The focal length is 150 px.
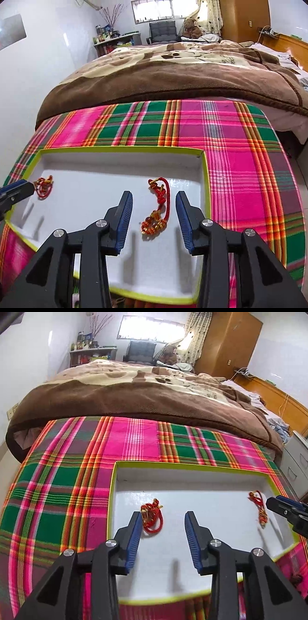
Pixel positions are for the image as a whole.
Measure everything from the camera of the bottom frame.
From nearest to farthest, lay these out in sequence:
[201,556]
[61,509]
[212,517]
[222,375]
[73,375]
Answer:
1. [201,556]
2. [61,509]
3. [212,517]
4. [73,375]
5. [222,375]

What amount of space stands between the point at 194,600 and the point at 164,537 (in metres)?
0.082

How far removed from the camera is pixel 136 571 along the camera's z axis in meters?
0.117

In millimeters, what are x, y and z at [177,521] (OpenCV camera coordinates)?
(28, 66, 164)

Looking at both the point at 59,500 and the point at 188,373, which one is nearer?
the point at 59,500

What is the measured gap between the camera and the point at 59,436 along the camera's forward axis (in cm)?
23.2

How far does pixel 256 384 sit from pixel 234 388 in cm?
70.8

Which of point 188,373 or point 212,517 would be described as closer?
point 212,517

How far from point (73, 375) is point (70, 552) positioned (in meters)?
0.890

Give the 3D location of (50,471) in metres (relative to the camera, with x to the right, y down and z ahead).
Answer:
(-0.156, 0.005, 0.179)

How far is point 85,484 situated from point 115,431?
13.0 cm

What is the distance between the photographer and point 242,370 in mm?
1481

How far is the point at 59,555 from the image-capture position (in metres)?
0.108

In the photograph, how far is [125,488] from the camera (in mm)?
184

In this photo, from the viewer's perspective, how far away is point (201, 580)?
0.114 m

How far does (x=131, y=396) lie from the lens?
58.2 centimetres

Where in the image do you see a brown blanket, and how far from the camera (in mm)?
[131,399], 571 mm

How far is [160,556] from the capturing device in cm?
13.1
